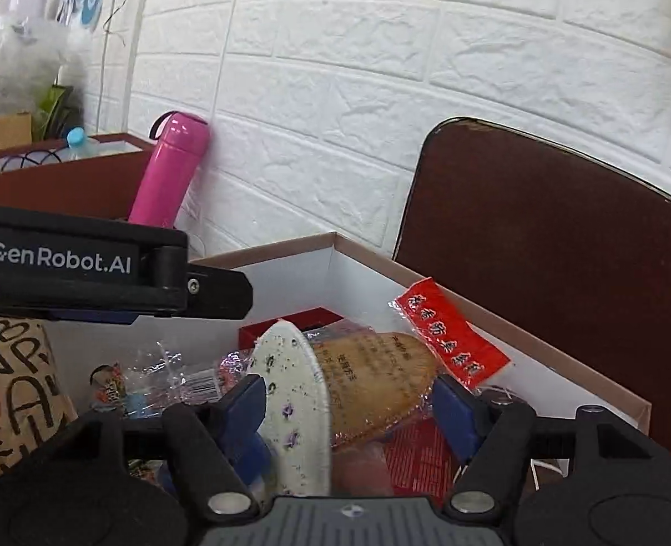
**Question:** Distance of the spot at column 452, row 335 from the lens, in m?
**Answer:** 0.275

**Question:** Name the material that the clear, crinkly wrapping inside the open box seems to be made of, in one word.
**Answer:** Plastic

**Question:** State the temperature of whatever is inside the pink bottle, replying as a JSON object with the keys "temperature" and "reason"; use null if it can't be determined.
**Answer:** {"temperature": null, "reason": "The photo shows only the outside of the closed bottle, so the temperature of any contents can't be told."}

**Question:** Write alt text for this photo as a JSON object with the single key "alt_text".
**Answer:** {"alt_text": "A black gripper with blue finger pads reaches into an open box of assorted wrapped items, with a pink bottle, a dark brown panel and a white brick-patterned wall behind it."}

